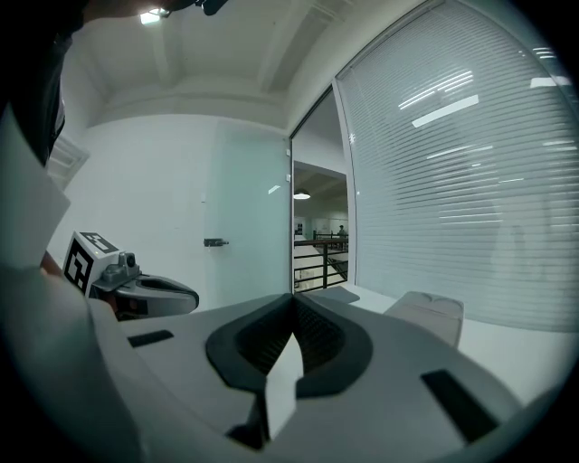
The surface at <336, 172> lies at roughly 216.2 centimeters from the camera.
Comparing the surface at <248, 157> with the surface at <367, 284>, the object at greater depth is the surface at <248, 157>.
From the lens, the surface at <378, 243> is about 57.8 centimeters away.
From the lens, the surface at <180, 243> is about 106.4 centimeters away.
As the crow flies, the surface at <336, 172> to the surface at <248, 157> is 149.8 centimeters.
